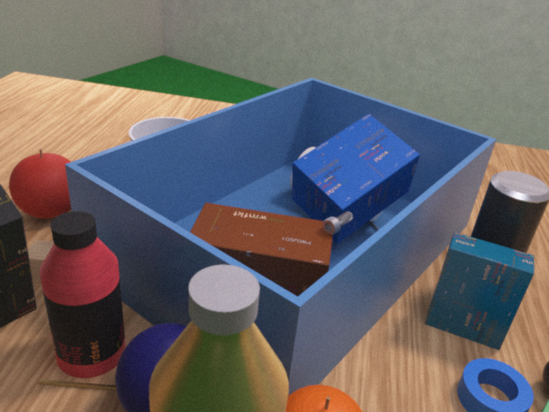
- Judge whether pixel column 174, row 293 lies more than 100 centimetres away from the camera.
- no
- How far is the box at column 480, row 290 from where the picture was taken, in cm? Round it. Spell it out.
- forty-six centimetres
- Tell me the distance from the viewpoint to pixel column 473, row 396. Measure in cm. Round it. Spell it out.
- forty-one centimetres
